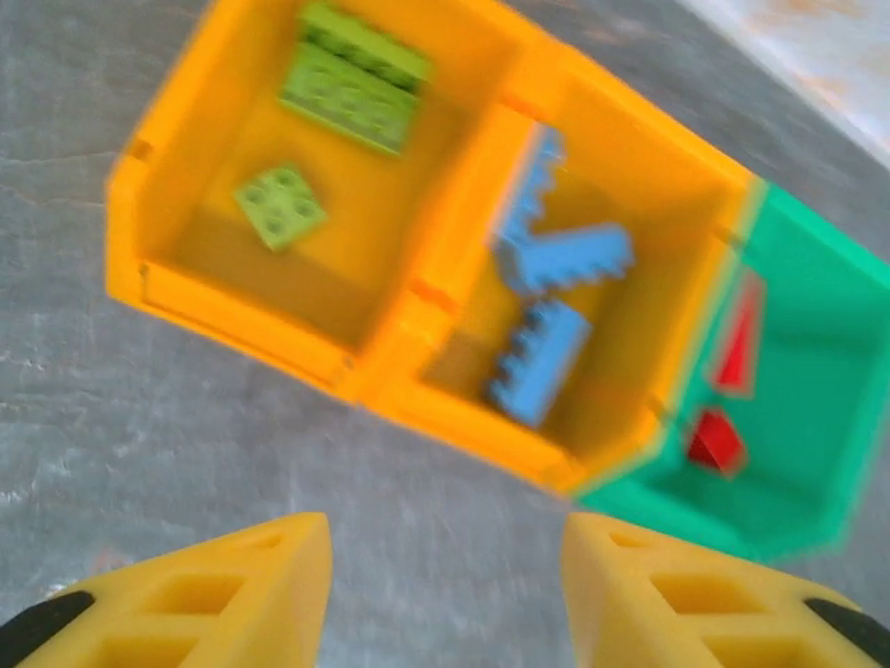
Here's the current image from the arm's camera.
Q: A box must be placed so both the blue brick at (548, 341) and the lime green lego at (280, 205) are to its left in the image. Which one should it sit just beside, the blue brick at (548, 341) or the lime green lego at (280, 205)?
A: The blue brick.
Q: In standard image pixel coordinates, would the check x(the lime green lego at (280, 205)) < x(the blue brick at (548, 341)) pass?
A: Yes.
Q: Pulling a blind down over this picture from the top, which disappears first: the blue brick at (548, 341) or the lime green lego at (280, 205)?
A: The lime green lego.
